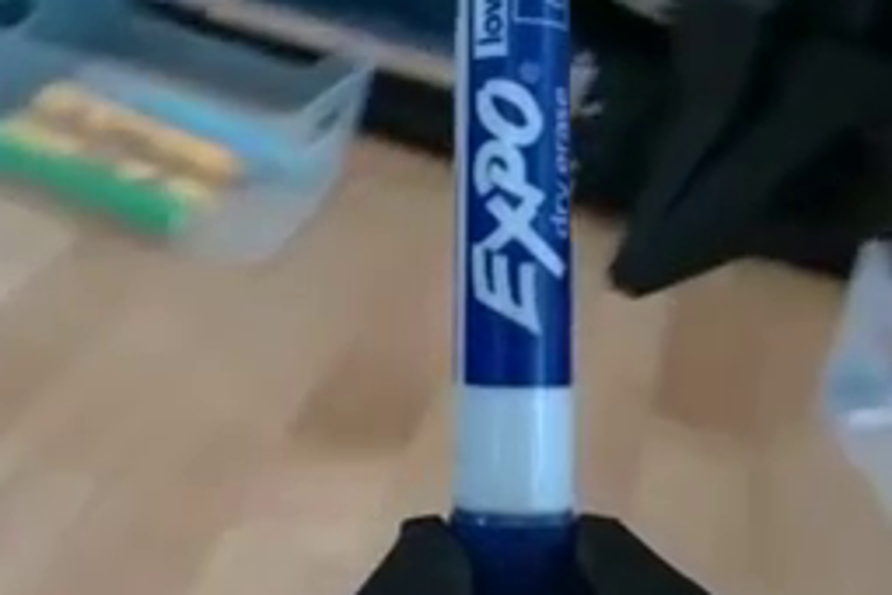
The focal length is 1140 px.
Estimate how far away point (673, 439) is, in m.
0.514
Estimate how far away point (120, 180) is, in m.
0.562
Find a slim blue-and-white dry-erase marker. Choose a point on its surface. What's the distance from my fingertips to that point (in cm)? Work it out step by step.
Where the fingertips would meet: pixel (489, 576), depth ≈ 11.0 cm
Slim blue-and-white dry-erase marker: pixel (508, 414), depth ≈ 10.4 cm
Forward = object depth - fingertip depth = 10.4 - 11.0 = -0.6 cm
Right of the fingertips ≈ 0.1 cm
Down from the fingertips ≈ -1.6 cm
Straight-line distance = √(forward² + right² + down²) = √((-0.6)² + 0.1² + (-1.6)²) = 1.7 cm
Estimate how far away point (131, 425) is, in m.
0.444
